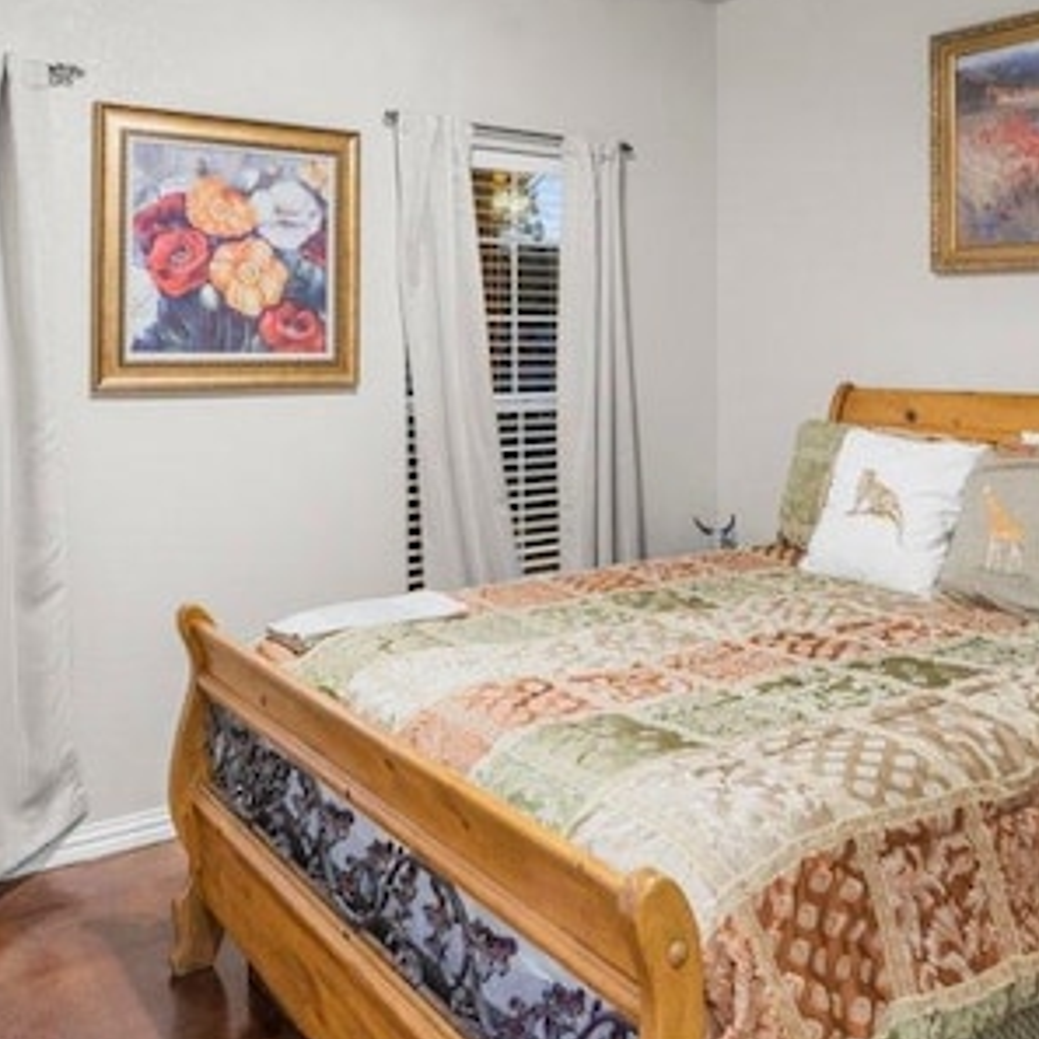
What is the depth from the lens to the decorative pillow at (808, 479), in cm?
361.7
